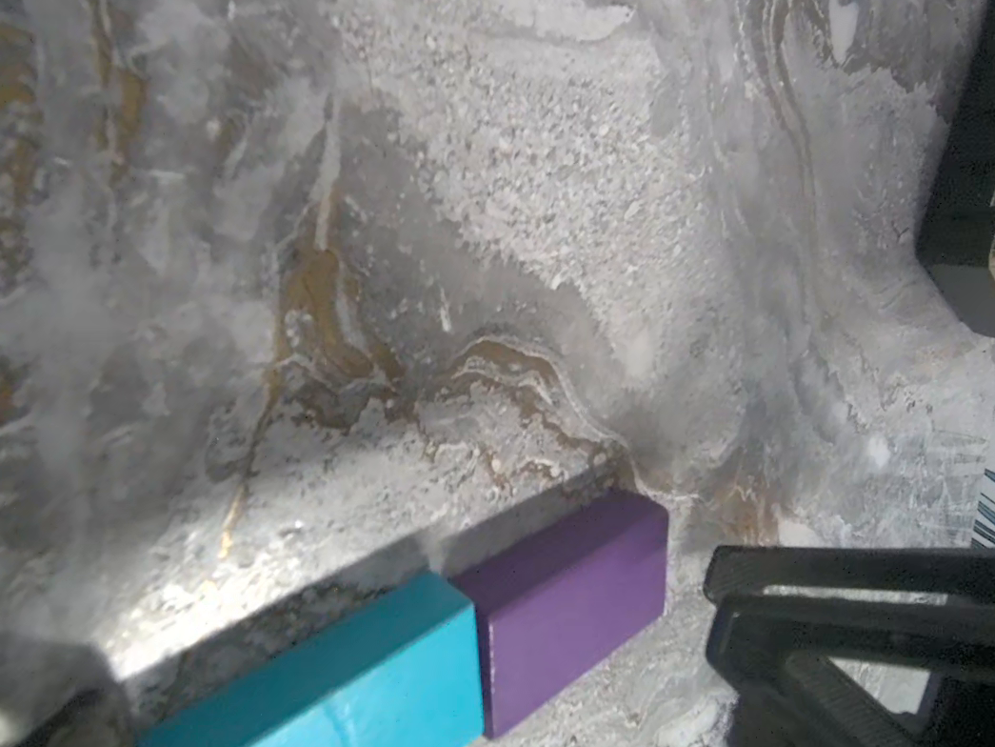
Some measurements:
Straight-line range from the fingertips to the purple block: 5.1 cm.
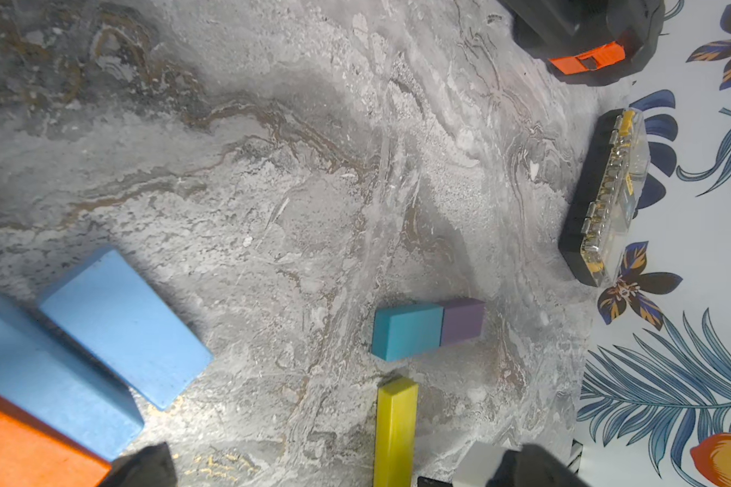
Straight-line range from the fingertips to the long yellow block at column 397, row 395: 16.4 cm.
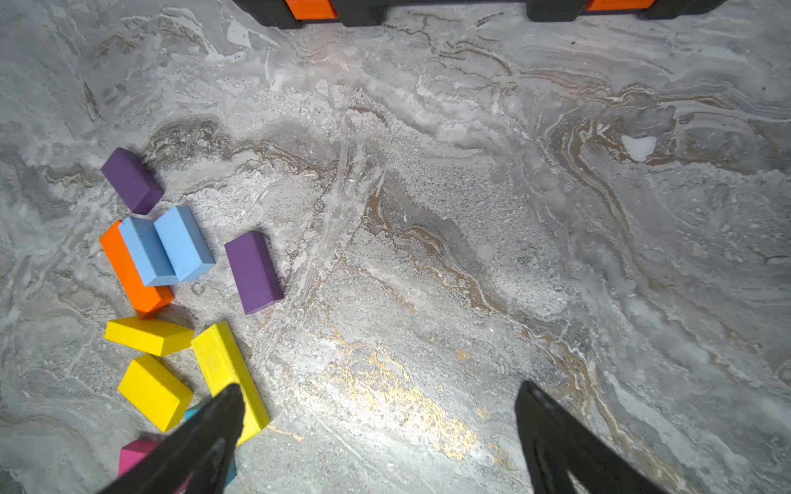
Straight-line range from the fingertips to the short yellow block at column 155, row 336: 23.1 cm.
